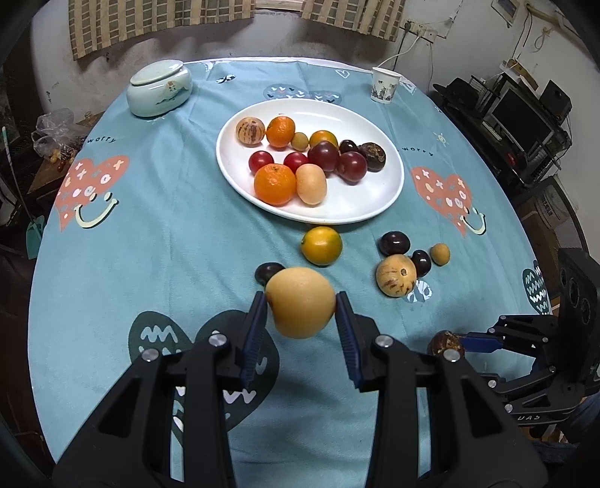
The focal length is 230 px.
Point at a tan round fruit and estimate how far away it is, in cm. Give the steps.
Location: (300, 297)
Edges: (272, 311), (333, 290)
Span in the image = sqrt((333 - 272)^2 + (311 - 290)^2) = 65 px
Actual span ≈ 3.3 cm
Depth = focal length * actual span / span in the image = 230 * 3.3 / 65 = 11.7 cm
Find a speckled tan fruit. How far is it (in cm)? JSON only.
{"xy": [251, 127], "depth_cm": 27.4}
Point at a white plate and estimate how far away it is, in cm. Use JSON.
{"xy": [347, 204], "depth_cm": 27.5}
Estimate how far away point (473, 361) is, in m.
0.200
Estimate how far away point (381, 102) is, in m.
0.461
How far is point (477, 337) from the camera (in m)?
0.144
